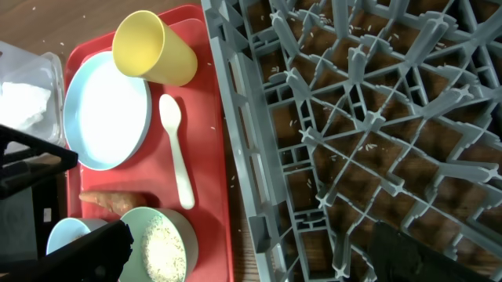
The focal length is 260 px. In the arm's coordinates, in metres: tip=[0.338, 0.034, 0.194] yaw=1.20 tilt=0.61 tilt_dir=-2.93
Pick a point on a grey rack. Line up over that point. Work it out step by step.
Grey rack: pixel (361, 134)
Spot straight below the gripper: (313, 184)
Error right in the image ≈ 0.049 m
Error up in the image ≈ 0.053 m
Image right, in the arm's axes = (cos(yaw), sin(yaw)) = (cos(1.20), sin(1.20)) = (0.362, 0.932)
Image up, in the arm's axes = (-sin(yaw), cos(yaw)) = (-0.932, 0.362)
Move = error right × image right + error up × image up = 0.049 × (0.362, 0.932) + 0.053 × (-0.932, 0.362) = (-0.032, 0.065) m
Goal = tip + move = (0.338, 0.034) + (-0.032, 0.065) = (0.306, 0.099) m
Length of the move = √((-0.032)² + 0.065²) = 0.072 m
Lined up to begin with (within 0.02 m)? 0.072 ≥ 0.02, so no
